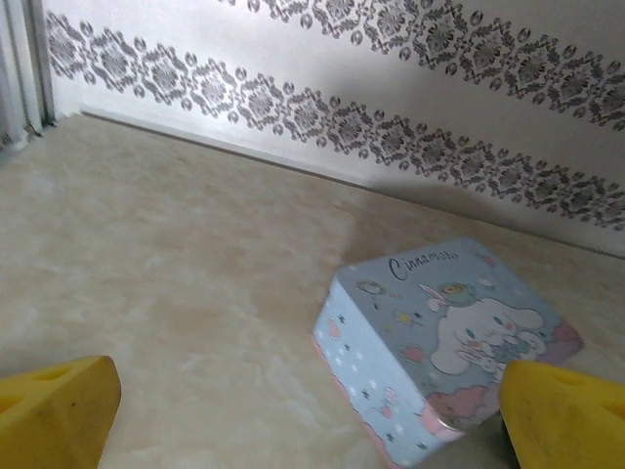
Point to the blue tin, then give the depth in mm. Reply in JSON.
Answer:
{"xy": [449, 342], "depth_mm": 258}

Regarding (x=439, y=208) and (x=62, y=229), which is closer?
(x=62, y=229)

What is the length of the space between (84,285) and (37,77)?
313 millimetres

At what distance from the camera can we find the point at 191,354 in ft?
0.922

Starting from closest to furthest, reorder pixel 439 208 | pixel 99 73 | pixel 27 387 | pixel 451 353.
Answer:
pixel 27 387
pixel 451 353
pixel 99 73
pixel 439 208

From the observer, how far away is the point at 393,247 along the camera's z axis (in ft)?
1.482

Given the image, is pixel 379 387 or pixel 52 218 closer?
pixel 379 387

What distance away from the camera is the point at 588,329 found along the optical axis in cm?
43.7

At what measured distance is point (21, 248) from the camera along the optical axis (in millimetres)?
309

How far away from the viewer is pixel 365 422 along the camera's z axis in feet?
0.893

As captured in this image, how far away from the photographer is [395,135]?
50.5 cm

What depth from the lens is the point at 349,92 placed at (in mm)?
473

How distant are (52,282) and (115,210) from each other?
0.327 feet

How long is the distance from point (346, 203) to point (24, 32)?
0.412 m

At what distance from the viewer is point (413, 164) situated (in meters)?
0.530

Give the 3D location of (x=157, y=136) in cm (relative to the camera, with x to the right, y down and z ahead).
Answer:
(-19.1, -13.0, 49.2)

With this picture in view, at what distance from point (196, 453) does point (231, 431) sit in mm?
25

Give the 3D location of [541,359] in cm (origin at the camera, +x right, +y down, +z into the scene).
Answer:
(16.7, 8.6, 27.0)
